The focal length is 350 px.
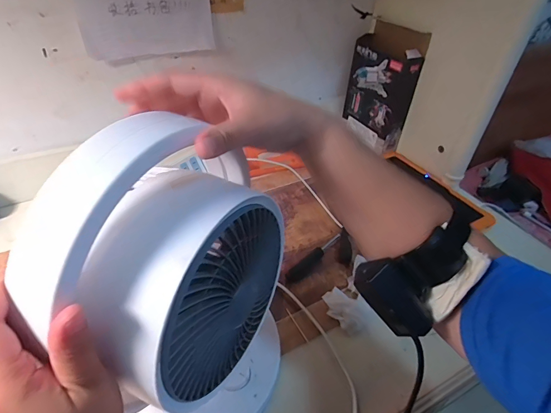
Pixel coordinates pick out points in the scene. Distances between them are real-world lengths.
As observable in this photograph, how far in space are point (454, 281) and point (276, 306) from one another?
269 millimetres

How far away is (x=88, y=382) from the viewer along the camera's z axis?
0.19 meters

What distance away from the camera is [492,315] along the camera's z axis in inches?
10.00

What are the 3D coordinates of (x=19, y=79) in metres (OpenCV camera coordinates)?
(-0.397, -0.196, 0.541)

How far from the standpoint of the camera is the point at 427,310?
0.29 m

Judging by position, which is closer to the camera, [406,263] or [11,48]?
[406,263]

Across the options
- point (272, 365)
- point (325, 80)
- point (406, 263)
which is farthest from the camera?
point (325, 80)

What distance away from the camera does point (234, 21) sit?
2.108 ft

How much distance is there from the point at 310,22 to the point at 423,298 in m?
0.63

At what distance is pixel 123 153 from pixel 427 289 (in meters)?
0.26

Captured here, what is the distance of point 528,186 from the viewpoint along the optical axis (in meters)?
1.21

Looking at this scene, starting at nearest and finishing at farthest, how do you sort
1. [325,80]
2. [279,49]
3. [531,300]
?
[531,300] → [279,49] → [325,80]

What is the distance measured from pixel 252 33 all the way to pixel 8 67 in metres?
0.41

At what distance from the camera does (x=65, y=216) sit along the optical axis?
0.20 metres

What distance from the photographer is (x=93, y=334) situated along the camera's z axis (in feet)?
0.70

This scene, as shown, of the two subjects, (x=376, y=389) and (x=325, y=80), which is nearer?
(x=376, y=389)

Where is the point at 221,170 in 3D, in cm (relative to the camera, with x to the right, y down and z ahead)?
(-5.2, -3.5, 33.6)

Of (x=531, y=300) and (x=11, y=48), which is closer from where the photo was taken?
(x=531, y=300)

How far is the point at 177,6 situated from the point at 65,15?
16.7cm

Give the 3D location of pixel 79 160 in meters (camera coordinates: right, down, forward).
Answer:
(-0.116, -0.028, 0.206)

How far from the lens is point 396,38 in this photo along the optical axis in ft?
2.39

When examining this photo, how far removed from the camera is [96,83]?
1.959ft

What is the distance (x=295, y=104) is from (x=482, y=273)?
194 mm
